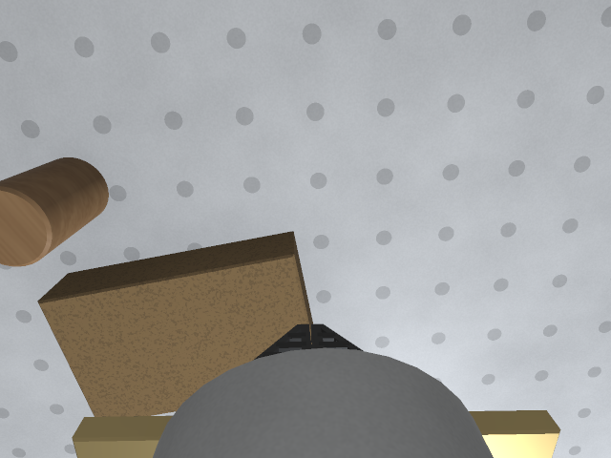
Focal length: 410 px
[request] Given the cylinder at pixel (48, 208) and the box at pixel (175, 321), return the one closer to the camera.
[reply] The cylinder is nearer.
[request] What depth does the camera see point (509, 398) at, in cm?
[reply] It's roughly 20 cm from the lens.
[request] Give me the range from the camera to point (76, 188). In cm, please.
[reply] The camera is 14 cm from point (76, 188).
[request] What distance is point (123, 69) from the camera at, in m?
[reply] Depth: 0.14 m.
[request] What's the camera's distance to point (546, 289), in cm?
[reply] 18 cm, roughly.
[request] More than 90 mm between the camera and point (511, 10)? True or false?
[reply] True.
